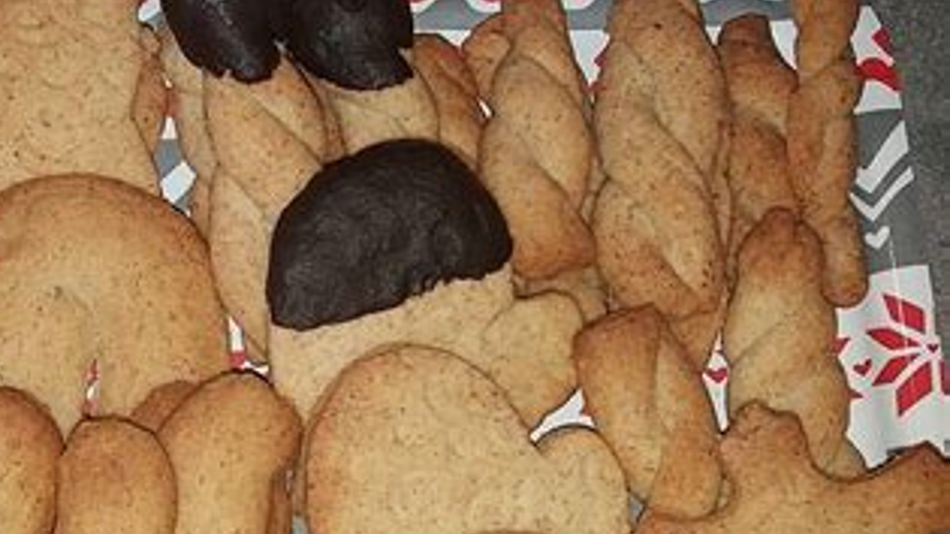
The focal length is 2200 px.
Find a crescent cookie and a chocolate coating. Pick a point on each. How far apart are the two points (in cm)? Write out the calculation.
Crescent cookie: at (82, 300), depth ~ 39.8 cm
Chocolate coating: at (381, 233), depth ~ 39.2 cm
Offset in the image plane ~ 5.5 cm
Depth offset = 39.8 - 39.2 = 0.6 cm
Distance = sqrt(offset in the image plane**2 + depth offset**2) = sqrt(5.5**2 + 0.6**2) = 5.5 cm
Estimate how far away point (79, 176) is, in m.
0.40
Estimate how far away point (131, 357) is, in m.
0.40
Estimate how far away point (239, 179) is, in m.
0.40
